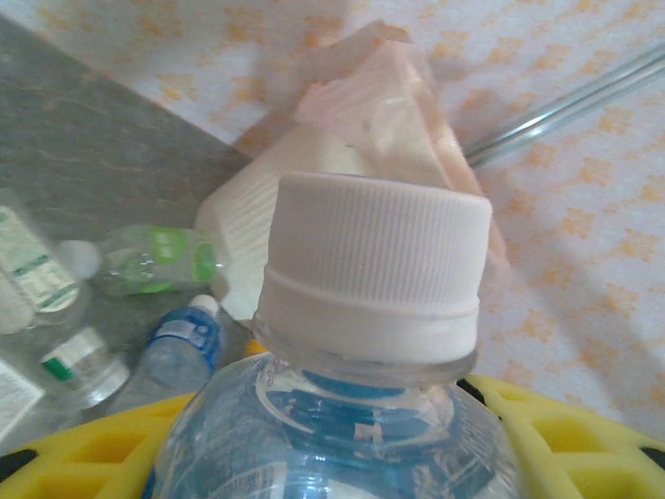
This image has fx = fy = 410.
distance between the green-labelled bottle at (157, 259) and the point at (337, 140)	196 millimeters
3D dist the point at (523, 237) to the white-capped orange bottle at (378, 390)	White-capped orange bottle not found
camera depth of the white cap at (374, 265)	59 millimeters
